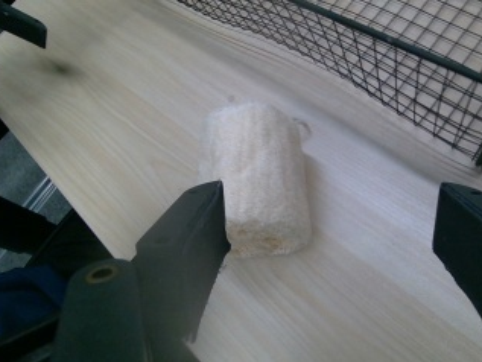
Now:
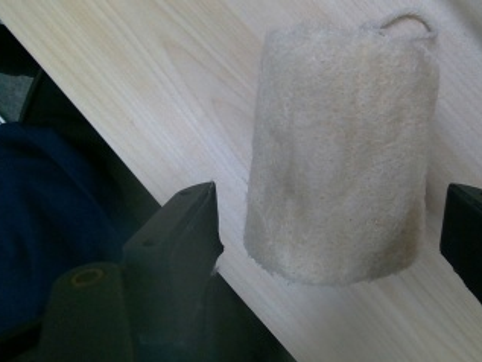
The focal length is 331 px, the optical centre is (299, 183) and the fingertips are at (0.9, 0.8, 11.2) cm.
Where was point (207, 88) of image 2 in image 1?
[176, 182]
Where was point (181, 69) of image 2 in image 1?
[160, 174]
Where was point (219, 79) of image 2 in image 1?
[184, 175]
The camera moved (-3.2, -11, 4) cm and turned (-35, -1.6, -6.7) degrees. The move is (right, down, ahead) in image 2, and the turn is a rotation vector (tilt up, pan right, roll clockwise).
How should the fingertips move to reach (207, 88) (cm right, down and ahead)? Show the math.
Same point in image 1: (176, 182)
Lens distortion: small
Without the rotation = (176, 182) rotated by (35, 1.6, 6.7) degrees = (174, -68)
Parallax in y = -68 - 88 = -156 px
Pixels from centre = -68 - 183 = -251 px
Depth = (focal length × move down - pixels from centre × move ahead) / parallax = (331 × (-11) - (-251) × 4) / (-156) = (-3641 - (-1004)) / (-156) = -2637 / (-156) = 16.9 cm
Right of the camera = (x - centre x) × depth / focal length = (207 - 299) × 16.9 / 331 = -4.7 cm
Down from the camera = (y - centre y) × depth / focal length = (88 - 183) × 16.9 / 331 = -4.9 cm
Offset = (right, down, depth) - fingertips = (-4.7, -4.9, 16.9) - (0.9, 0.8, 11.2) = (-5.6, -5.7, 5.7) cm
If I closed now, would that point be between the fingertips? no
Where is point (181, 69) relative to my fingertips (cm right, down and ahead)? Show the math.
Same point in image 1: (160, 174)
Lens distortion: small
Without the rotation = (160, 174) rotated by (35, 1.6, 6.7) degrees = (153, -83)
Parallax in y = -83 - 69 = -152 px
Pixels from centre = -83 - 183 = -266 px
Depth = (focal length × move down - pixels from centre × move ahead) / parallax = (331 × (-11) - (-266) × 4) / (-152) = (-3641 - (-1064)) / (-152) = -2577 / (-152) = 17.0 cm
Right of the camera = (x - centre x) × depth / focal length = (181 - 299) × 17.0 / 331 = -6.1 cm
Down from the camera = (y - centre y) × depth / focal length = (69 - 183) × 17.0 / 331 = -5.9 cm
Offset = (right, down, depth) - fingertips = (-6.1, -5.9, 17.0) - (0.9, 0.8, 11.2) = (-7.0, -6.7, 5.8) cm
If I closed now, would that point be between the fingertips? no
